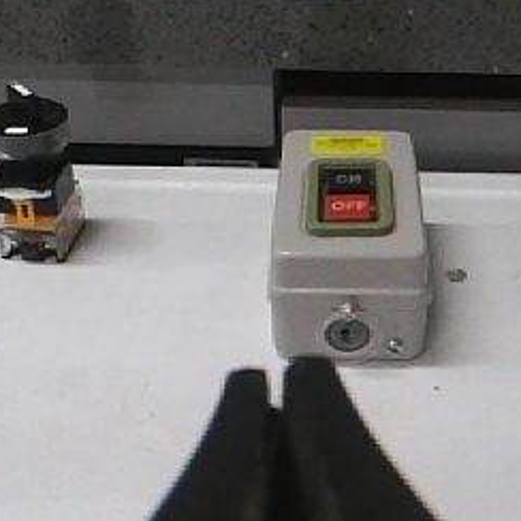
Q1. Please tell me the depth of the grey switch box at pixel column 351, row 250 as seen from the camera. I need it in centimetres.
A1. 37.9

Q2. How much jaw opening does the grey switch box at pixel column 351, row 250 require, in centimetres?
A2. 5.6

